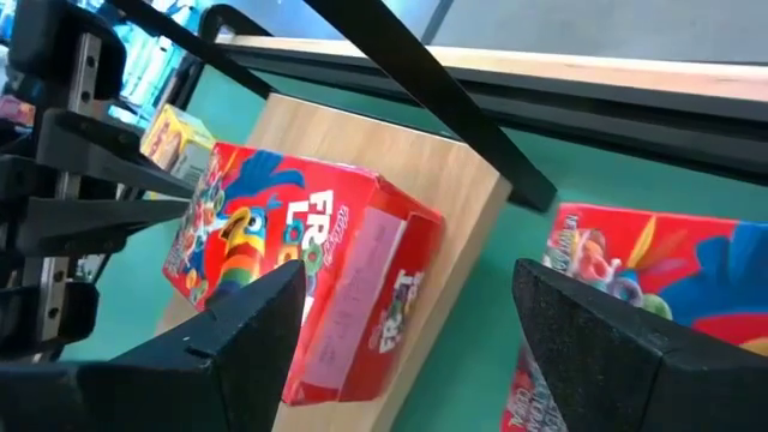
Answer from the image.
the yellow box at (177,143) separation from fingertips (centimetres):
35.8
